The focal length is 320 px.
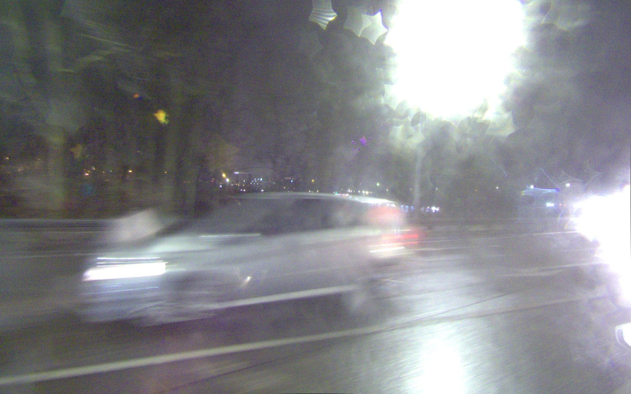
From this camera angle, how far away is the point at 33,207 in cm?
1163

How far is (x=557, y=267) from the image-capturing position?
7.74m

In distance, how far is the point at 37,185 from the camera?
1189 cm

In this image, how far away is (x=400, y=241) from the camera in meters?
5.01

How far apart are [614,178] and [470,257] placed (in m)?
22.7

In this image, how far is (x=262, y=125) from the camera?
562 inches

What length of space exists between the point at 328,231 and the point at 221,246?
1439mm

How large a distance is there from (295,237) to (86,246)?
7.21 meters

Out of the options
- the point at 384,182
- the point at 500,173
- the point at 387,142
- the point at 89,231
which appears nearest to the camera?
the point at 89,231

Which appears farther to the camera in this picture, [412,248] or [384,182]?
[384,182]

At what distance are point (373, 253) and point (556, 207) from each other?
27.3m

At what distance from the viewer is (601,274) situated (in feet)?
23.3

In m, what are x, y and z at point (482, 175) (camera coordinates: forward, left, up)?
(21.55, -10.96, 1.53)

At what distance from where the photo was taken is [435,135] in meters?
23.3

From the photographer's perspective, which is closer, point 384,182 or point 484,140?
point 484,140

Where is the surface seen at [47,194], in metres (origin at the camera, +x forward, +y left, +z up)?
(11.77, 9.84, 0.16)

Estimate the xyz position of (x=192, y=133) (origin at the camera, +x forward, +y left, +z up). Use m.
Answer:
(15.46, 6.01, 3.03)

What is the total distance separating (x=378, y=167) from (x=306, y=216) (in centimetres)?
1424

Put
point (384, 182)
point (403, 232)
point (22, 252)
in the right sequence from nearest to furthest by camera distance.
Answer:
point (403, 232)
point (22, 252)
point (384, 182)

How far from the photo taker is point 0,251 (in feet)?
25.8

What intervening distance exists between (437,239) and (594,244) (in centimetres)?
557

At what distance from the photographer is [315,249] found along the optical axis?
4413 mm
